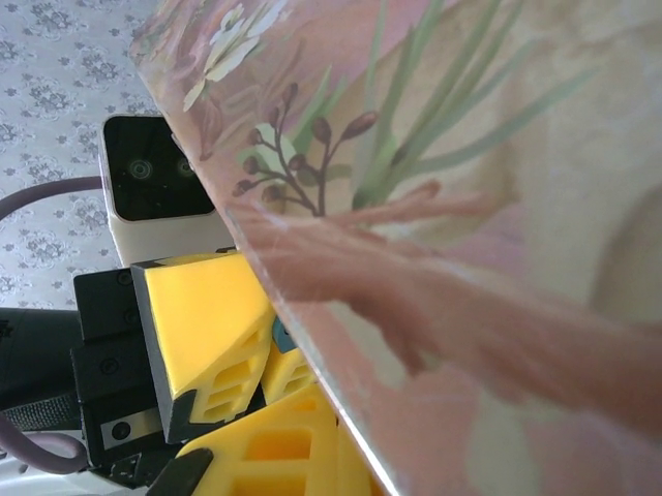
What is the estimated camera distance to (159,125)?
0.156 meters

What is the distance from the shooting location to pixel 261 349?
10.5 cm

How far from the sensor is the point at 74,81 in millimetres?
598

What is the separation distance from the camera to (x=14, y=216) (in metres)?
0.598

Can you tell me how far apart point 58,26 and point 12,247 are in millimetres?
332

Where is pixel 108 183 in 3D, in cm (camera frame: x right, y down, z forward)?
(-8.4, -2.4, 15.0)

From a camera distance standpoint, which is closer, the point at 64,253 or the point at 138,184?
the point at 138,184

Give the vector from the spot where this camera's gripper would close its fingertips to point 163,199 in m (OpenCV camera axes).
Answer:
(-0.066, -0.054, 0.061)

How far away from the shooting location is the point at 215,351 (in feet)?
0.314

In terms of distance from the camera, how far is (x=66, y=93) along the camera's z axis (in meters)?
0.597

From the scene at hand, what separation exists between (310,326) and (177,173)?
0.398ft

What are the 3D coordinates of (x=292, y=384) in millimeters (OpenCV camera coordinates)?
(-13, 44, 130)

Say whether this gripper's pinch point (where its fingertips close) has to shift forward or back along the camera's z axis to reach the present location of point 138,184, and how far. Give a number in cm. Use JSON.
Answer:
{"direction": "forward", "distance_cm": 5.8}

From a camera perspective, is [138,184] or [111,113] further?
[111,113]

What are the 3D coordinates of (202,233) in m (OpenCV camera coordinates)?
(-0.053, -0.006, 0.162)

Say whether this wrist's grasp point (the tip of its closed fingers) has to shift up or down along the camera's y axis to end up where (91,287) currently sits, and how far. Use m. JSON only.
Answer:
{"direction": "up", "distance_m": 0.021}

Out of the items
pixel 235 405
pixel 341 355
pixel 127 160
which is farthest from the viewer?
pixel 127 160

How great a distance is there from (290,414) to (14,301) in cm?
72.4

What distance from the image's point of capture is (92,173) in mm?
627

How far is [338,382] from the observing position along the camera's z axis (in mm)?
54

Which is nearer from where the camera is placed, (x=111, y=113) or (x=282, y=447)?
(x=282, y=447)

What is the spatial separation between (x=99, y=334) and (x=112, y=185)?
0.054m

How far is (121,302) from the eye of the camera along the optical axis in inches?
5.68

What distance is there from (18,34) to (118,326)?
64.9cm

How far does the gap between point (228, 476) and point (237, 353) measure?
1.69 inches

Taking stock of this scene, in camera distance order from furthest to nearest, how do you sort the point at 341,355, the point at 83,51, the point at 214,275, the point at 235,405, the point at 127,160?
1. the point at 83,51
2. the point at 127,160
3. the point at 235,405
4. the point at 214,275
5. the point at 341,355

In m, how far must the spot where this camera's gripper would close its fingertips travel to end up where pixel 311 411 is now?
0.020
